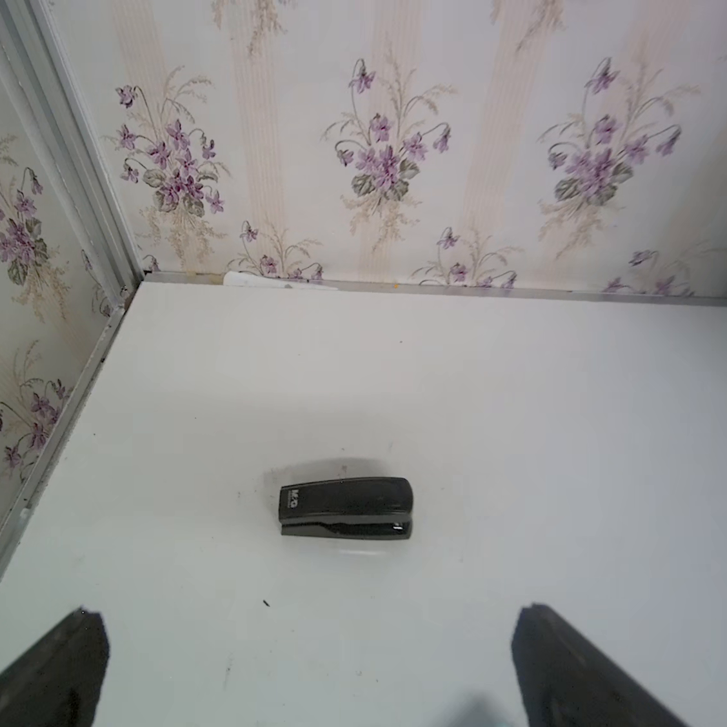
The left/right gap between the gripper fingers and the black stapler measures 3.5 centimeters to the right.
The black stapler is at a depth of 31.4 centimeters.
